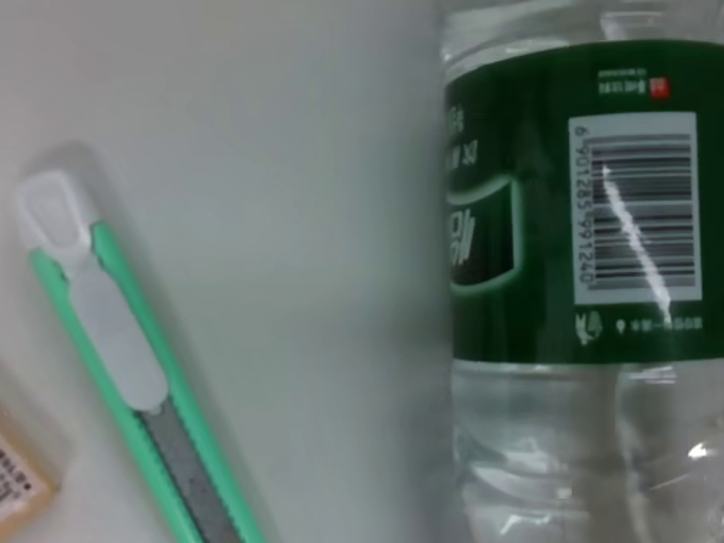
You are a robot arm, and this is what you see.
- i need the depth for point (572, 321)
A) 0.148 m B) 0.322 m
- A)
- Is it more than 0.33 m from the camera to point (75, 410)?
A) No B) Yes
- A)
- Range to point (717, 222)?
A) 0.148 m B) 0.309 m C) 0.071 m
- A)
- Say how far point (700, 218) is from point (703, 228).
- 0.002 m.
